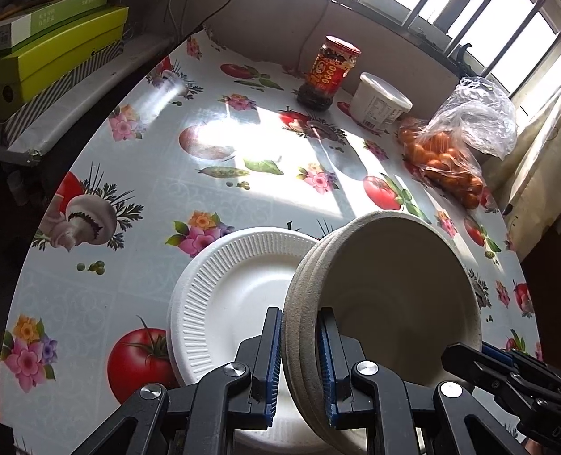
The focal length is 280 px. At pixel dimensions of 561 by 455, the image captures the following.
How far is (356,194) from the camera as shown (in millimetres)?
347

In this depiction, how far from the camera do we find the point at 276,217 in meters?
0.275

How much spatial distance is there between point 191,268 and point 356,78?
2.077 ft

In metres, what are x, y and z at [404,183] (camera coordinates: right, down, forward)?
(0.207, -0.077, 0.423)

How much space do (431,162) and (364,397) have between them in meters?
0.515

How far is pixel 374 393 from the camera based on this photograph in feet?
0.212

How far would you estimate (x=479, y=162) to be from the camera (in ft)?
2.392

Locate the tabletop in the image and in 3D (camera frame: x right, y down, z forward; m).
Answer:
[156, 197], at (-0.117, -0.030, 0.239)

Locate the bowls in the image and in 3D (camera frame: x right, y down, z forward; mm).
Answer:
(384,304), at (67, 50, 164)

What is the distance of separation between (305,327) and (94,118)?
0.447m

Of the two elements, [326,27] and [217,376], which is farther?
[326,27]

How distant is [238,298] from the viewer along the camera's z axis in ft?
0.652

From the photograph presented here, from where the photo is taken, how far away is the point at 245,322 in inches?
7.52

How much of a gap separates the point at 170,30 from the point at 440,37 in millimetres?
696

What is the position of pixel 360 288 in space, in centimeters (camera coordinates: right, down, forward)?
(4.9, 3.7, 16.0)

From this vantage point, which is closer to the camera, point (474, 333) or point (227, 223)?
point (474, 333)

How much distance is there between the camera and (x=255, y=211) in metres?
0.270

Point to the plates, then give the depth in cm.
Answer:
[227, 304], 18.9 cm

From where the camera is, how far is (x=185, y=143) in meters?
0.294

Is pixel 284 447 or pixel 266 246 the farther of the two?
pixel 266 246
